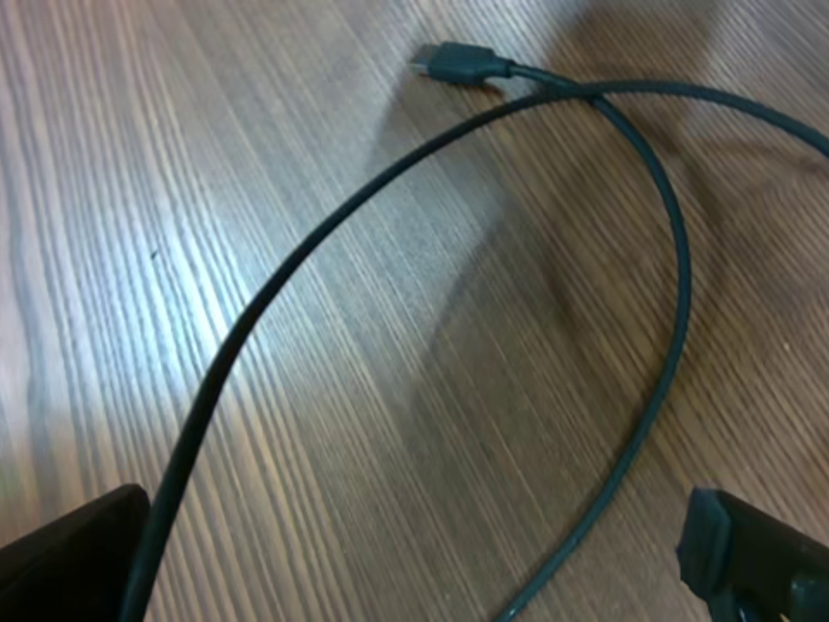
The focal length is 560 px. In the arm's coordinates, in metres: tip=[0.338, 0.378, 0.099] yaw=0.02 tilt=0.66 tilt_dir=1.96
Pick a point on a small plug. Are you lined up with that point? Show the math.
Small plug: pixel (456, 63)
Where the gripper would land if lowered straight down: (510, 460)
Gap right in the image ≈ -0.017 m
Gap up in the image ≈ 0.153 m
Image right, in the arm's axes = (cos(yaw), sin(yaw)) = (cos(0.02), sin(0.02)) = (1.000, 0.020)
Image up, in the arm's axes = (-sin(yaw), cos(yaw)) = (-0.020, 1.000)
Move = gap right × image right + gap up × image up = -0.017 × (1.000, 0.020) + 0.153 × (-0.020, 1.000) = (-0.020, 0.153) m
New position = tip + move = (0.338, 0.378) + (-0.020, 0.153) = (0.318, 0.531) m
Length of the move = √((-0.020)² + 0.153²) = 0.154 m
Lined up (within 0.02 m)? 0.154 ≥ 0.02, so no
